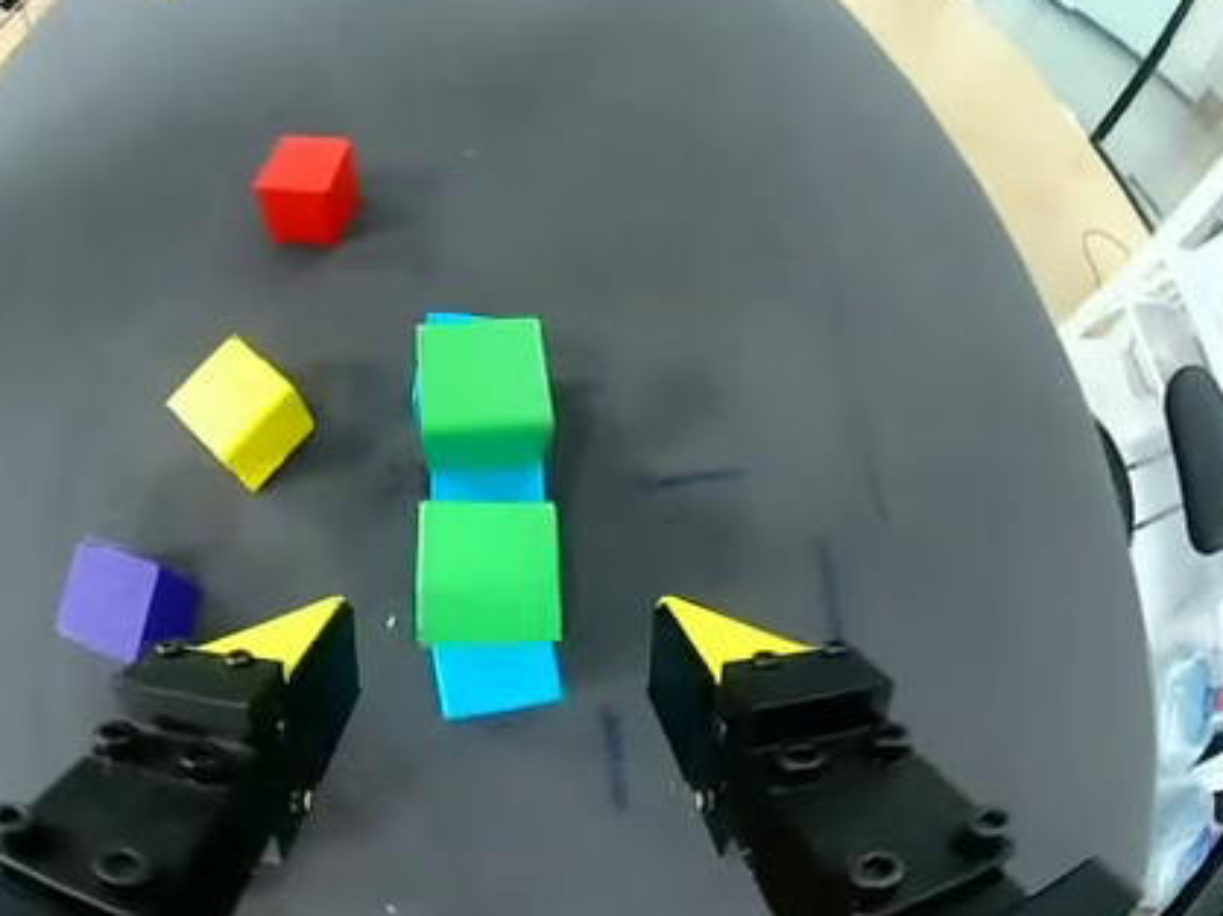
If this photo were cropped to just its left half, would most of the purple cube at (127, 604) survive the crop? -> yes
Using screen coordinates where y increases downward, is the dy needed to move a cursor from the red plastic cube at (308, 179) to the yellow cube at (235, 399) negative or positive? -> positive
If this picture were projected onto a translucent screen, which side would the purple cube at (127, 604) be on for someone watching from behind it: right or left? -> right
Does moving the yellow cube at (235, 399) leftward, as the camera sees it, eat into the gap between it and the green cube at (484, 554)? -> no
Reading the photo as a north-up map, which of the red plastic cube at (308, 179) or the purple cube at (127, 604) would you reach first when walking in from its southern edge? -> the purple cube
